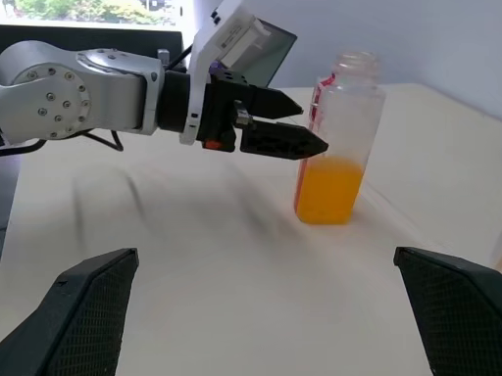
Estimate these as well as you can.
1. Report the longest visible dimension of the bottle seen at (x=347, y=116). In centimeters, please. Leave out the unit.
15.7
